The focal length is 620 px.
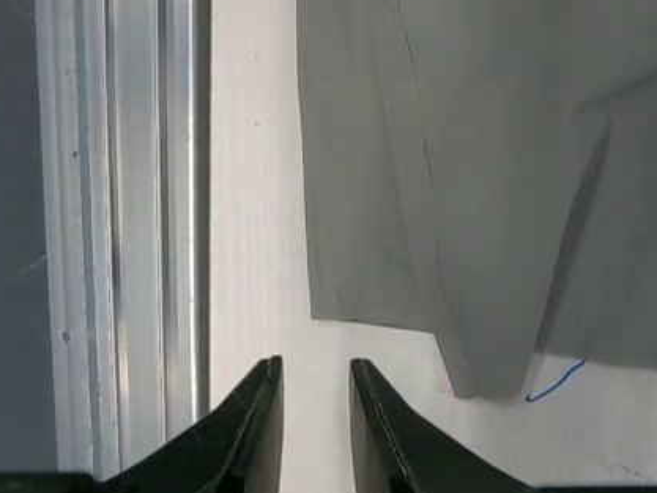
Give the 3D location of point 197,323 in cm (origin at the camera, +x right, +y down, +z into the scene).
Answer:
(-5.3, 3.2, 25.2)

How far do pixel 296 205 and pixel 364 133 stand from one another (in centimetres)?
3.7

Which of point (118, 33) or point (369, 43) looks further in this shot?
point (118, 33)

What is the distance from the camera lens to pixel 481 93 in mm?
188

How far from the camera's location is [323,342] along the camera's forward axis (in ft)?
0.740

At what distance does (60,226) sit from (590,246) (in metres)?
0.220

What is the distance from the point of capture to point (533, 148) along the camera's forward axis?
0.182 meters

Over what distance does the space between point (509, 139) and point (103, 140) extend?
0.168m

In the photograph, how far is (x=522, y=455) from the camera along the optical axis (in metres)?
0.194

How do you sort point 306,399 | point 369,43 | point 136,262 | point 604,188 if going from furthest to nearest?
point 136,262 → point 306,399 → point 369,43 → point 604,188

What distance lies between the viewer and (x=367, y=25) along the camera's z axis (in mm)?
203

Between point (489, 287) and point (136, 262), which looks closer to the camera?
point (489, 287)

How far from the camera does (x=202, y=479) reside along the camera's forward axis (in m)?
0.080

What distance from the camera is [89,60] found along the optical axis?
260mm

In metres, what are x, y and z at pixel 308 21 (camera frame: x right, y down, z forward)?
(-0.007, -0.077, 0.214)

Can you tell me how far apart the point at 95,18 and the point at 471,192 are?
172 mm

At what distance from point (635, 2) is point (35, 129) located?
0.243m

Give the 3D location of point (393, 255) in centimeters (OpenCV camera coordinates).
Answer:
(2.2, 0.3, 20.8)

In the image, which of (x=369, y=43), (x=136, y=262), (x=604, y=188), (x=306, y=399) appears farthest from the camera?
(x=136, y=262)

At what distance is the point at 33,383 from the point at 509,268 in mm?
238

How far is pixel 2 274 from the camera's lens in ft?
0.994

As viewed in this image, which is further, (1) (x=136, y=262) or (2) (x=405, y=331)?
(1) (x=136, y=262)

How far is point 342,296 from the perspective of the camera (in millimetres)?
219
